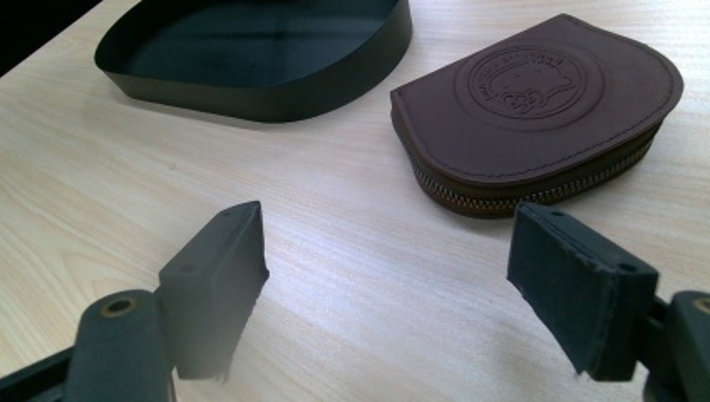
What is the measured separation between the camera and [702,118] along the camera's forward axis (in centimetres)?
15.6

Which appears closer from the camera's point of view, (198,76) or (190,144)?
(190,144)

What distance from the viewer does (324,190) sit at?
0.193 m

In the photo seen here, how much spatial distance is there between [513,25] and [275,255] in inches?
7.82

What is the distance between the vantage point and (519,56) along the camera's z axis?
0.169 meters

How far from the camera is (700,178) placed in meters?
0.142

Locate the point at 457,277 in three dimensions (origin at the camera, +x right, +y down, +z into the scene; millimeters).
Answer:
(42, 31, 147)

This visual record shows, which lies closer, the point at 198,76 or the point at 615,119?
the point at 615,119

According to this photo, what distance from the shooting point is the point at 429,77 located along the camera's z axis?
177 mm

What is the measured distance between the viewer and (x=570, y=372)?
0.391 feet

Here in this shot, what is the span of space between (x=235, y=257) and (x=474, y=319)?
9.8 cm

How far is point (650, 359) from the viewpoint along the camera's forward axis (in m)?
0.065

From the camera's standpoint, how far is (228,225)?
0.084 meters

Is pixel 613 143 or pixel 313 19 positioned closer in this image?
pixel 613 143

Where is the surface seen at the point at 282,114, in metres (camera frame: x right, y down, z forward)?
(-0.045, -0.054, 0.228)

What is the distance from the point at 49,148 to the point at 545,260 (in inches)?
14.91

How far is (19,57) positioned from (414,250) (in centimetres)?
63.8

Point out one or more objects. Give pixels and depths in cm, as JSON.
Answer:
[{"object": "pouch", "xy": [536, 108], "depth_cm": 14.9}]
